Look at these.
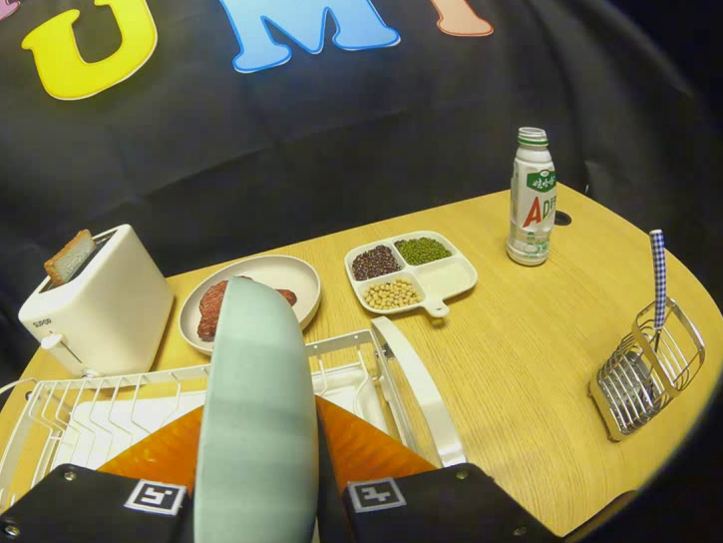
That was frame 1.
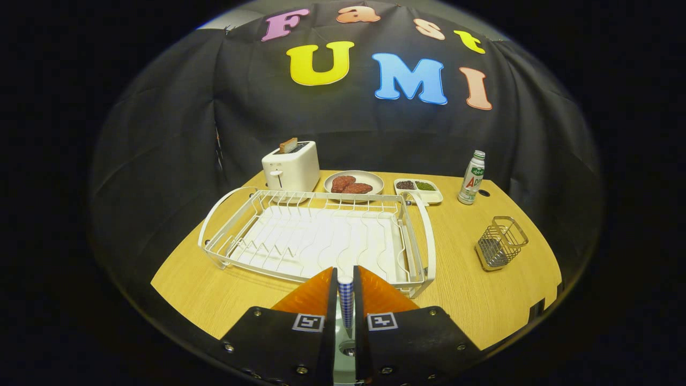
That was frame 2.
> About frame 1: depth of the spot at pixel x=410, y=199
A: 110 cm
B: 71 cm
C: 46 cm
B: 71 cm
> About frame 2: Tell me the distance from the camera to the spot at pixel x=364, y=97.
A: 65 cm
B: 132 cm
A: 65 cm
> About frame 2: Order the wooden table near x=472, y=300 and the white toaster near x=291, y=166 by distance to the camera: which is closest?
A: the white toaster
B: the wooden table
B: the wooden table
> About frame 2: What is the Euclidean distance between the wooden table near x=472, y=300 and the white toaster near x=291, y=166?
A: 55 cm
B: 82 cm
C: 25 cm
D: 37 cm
A: 55 cm
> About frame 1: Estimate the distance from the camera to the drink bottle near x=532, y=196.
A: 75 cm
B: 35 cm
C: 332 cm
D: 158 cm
B: 35 cm
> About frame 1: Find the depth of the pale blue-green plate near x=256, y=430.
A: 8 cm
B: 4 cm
A: 8 cm
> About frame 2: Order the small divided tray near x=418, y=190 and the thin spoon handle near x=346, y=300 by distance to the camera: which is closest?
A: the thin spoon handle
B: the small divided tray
A: the thin spoon handle
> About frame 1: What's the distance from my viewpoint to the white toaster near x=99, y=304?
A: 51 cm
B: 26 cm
B: 26 cm
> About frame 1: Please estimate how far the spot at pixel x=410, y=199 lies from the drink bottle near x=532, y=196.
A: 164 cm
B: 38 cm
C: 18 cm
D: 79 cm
B: 38 cm
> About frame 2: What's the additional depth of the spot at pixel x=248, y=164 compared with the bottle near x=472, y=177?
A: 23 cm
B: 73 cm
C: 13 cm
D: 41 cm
D: 41 cm
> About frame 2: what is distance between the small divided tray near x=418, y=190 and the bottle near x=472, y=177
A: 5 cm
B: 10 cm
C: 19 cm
C: 19 cm
